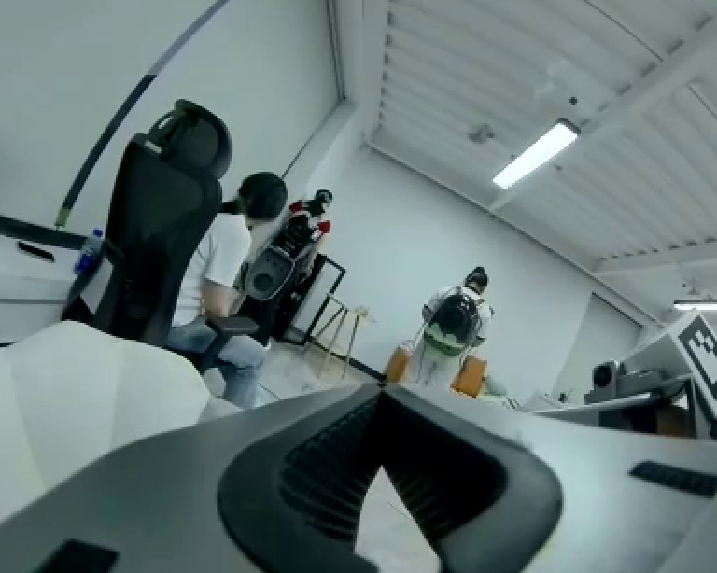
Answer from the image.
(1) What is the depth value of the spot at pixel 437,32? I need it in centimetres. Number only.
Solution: 158.0
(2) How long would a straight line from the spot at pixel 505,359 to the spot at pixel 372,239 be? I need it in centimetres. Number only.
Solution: 234.7
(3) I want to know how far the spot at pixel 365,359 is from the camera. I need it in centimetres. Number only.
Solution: 344.7
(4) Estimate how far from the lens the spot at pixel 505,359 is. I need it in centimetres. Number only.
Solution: 342.6
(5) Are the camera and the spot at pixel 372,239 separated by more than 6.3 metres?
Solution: no
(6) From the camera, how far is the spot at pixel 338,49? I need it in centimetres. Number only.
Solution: 189.9
